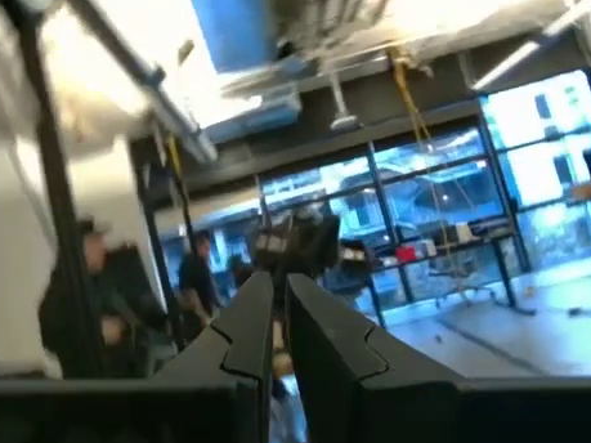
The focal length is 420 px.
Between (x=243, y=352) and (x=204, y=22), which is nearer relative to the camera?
(x=243, y=352)

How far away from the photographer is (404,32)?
363.3 cm

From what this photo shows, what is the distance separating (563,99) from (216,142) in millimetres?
3276

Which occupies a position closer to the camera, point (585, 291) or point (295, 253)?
point (295, 253)

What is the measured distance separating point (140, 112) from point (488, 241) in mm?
3219

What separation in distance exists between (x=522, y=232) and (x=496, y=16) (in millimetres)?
1918

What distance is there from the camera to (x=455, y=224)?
394.8 cm

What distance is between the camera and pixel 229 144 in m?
4.257

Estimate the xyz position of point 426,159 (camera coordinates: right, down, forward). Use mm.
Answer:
(1254, -605, 4199)

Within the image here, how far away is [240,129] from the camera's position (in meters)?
4.159

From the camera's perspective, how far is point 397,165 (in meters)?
4.204

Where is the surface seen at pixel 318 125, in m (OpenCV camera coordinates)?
(0.220, -0.967, 4.265)

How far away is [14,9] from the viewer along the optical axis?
0.753 metres

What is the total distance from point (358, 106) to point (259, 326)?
14.339 feet

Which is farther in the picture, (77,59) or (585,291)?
(585,291)

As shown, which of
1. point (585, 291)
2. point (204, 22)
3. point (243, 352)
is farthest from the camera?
point (585, 291)

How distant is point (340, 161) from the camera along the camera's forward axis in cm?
426.2

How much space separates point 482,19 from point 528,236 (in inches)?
77.23

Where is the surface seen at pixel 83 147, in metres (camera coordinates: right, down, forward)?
(-1.760, -0.614, 3.287)

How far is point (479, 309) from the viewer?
3.871 m

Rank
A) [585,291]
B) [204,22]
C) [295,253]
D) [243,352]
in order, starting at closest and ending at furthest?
[243,352] → [295,253] → [204,22] → [585,291]

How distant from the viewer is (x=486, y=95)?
13.657ft

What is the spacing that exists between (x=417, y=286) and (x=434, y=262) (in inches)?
10.76
